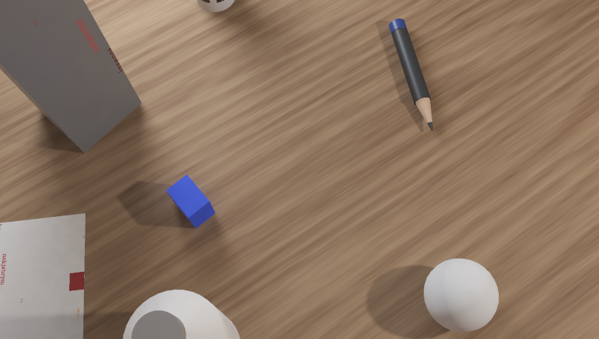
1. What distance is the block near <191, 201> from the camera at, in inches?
19.0 in
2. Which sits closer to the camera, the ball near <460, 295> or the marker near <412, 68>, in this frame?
the ball
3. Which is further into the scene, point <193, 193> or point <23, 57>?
point <193, 193>
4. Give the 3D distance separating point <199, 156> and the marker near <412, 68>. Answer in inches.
9.0 in
